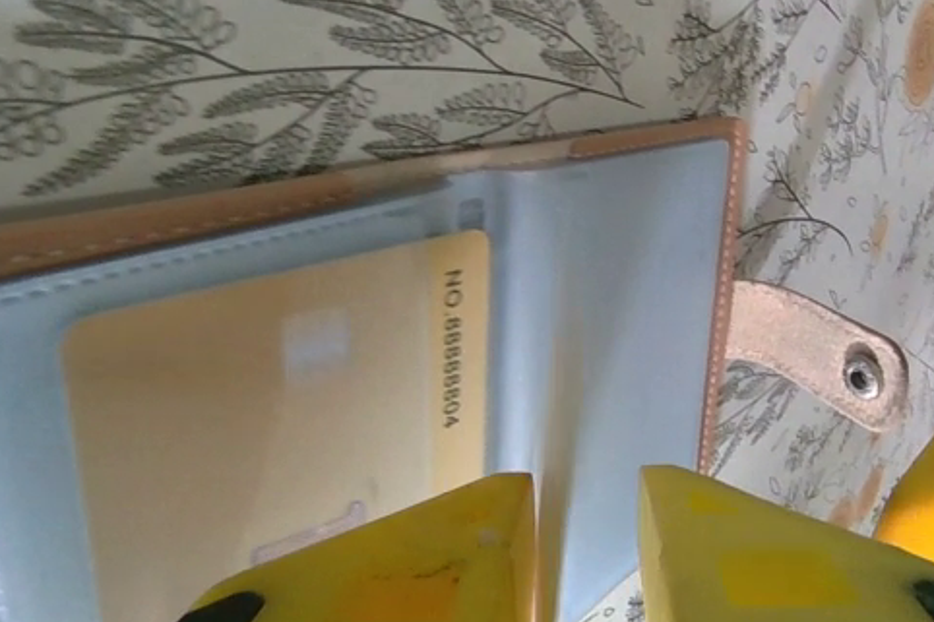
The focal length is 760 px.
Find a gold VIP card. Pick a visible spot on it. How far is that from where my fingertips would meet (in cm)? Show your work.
Where the fingertips would meet: at (588, 506), depth ~ 9.4 cm
Gold VIP card: at (260, 417), depth ~ 8.9 cm
Ahead = object depth - fingertip depth = 8.9 - 9.4 = -0.5 cm
Right of the fingertips ~ -3.9 cm
Down from the fingertips ~ -1.2 cm
Total distance = sqrt(ahead**2 + right**2 + down**2) = sqrt((-0.5)**2 + (-3.9)**2 + (-1.2)**2) = 4.1 cm
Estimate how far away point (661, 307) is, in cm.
15.7
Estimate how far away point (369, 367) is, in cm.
9.9
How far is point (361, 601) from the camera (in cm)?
6.4
